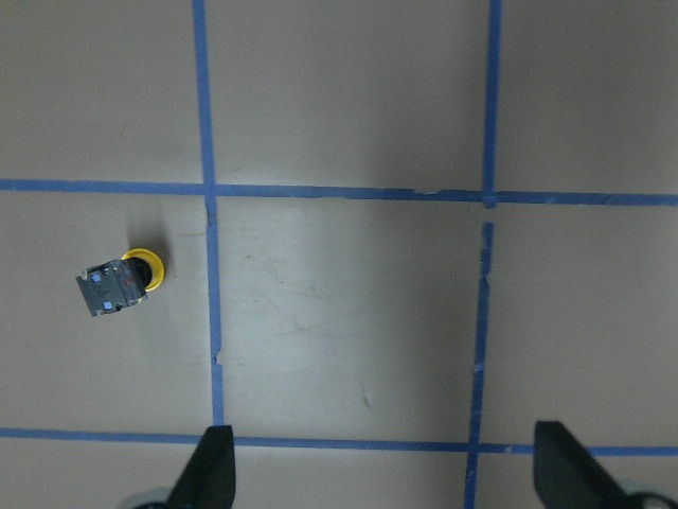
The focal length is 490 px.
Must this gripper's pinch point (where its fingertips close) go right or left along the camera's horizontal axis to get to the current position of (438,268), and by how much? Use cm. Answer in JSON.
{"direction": "right", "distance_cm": 7.3}

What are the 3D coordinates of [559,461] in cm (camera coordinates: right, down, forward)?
(5.6, 5.3, 12.7)

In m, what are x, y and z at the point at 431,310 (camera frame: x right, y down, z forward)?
(0.081, 0.048, 0.442)

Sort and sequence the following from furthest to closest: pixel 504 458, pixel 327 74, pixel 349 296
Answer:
pixel 504 458 → pixel 349 296 → pixel 327 74

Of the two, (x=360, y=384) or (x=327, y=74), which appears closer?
(x=327, y=74)

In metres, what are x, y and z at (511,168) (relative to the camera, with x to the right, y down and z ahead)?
(0.143, -0.075, 0.417)

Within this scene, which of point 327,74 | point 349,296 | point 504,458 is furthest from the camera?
point 504,458

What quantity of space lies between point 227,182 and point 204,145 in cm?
3.6

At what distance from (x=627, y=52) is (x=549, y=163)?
4.17 inches

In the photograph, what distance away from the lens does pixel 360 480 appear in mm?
477

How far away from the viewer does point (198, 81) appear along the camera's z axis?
1.328 ft

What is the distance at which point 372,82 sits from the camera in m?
0.404

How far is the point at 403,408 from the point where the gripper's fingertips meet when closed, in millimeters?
316

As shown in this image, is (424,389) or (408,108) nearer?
(408,108)

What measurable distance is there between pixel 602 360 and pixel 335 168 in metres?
0.299

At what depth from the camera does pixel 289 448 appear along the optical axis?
47.0 centimetres

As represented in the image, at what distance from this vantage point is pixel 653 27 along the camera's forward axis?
0.394 metres

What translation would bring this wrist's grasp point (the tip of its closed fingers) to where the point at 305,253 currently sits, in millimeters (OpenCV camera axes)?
(-44, -60, 272)

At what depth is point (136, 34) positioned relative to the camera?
398 millimetres

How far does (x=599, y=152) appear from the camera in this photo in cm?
41.3

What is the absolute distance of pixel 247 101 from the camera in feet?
1.337

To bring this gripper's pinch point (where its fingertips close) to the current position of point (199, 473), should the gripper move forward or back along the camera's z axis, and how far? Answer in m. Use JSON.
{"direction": "back", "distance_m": 0.042}

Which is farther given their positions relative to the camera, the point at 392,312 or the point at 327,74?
the point at 392,312

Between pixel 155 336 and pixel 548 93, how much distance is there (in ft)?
1.316

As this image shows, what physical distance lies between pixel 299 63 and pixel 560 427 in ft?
1.141

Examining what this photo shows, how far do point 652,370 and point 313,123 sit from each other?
380mm

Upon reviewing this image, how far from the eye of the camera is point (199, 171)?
0.419 m
